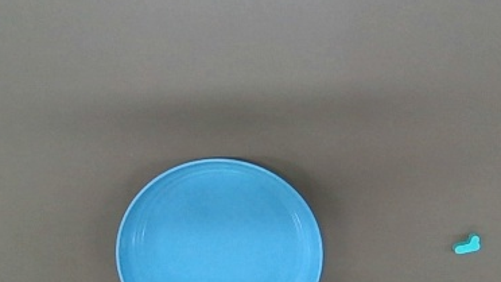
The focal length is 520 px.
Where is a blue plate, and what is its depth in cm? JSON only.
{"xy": [220, 248], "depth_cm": 51.7}
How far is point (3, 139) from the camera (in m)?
0.498
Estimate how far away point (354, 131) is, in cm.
49.8
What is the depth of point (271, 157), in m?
0.504
